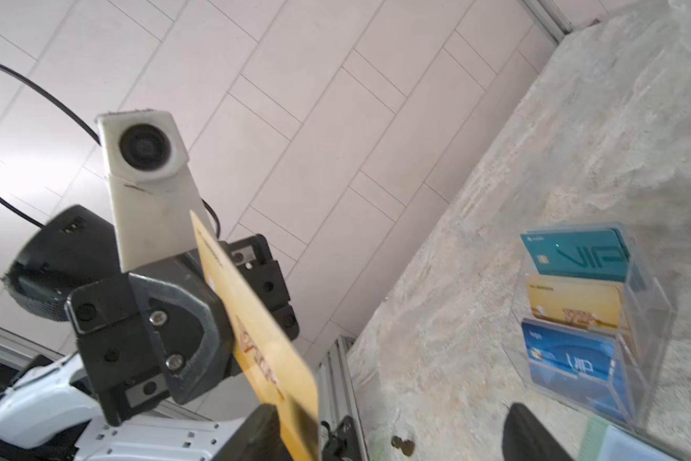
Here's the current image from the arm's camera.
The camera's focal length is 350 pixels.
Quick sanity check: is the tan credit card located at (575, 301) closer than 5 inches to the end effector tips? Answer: Nope
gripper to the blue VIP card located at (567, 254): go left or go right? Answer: Right
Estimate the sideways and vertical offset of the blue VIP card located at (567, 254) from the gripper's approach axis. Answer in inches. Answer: 6.4 inches right, 2.9 inches down
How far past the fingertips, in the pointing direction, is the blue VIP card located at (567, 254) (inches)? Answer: About 7.8 inches
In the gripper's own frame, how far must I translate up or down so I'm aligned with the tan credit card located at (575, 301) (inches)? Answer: 3.8 inches down
